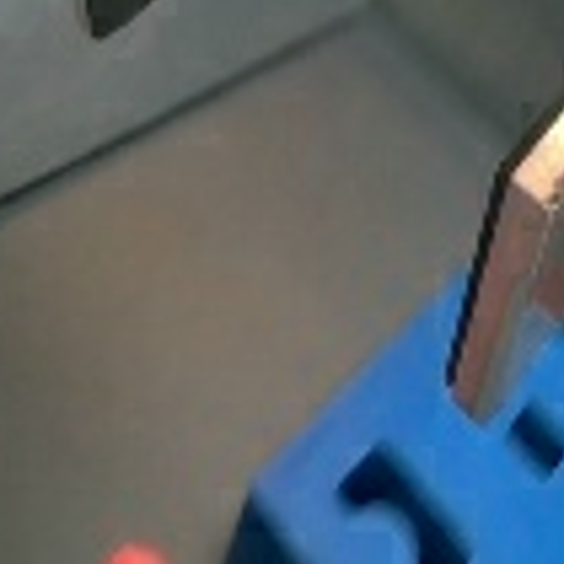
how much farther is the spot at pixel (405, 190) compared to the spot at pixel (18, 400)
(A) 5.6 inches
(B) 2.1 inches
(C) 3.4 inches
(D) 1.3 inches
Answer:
A
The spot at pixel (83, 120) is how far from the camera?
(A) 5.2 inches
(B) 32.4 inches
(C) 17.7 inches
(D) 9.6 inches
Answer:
C
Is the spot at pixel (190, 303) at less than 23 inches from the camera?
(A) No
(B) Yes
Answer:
B
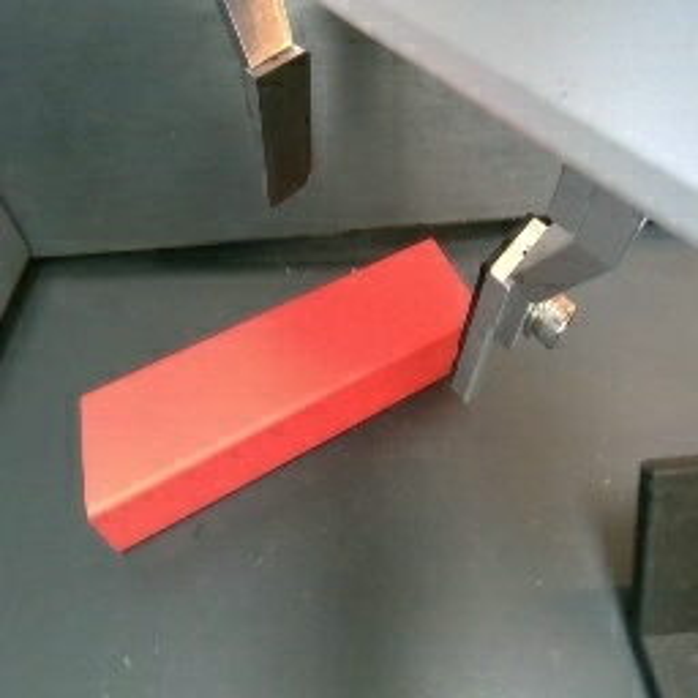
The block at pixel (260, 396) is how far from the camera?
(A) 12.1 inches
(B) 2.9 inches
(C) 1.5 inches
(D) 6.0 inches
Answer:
D
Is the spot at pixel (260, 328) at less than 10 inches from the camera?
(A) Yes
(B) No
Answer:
A
